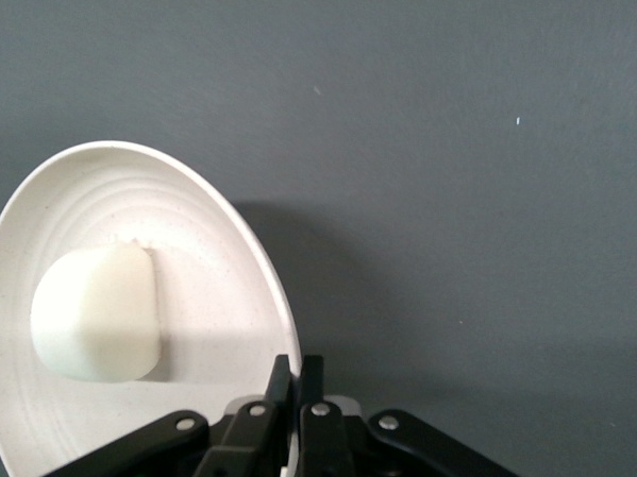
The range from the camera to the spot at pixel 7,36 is 28.3 centimetres.
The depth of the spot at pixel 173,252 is 18.6 centimetres.
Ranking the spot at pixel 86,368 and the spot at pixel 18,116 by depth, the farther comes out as the spot at pixel 18,116.
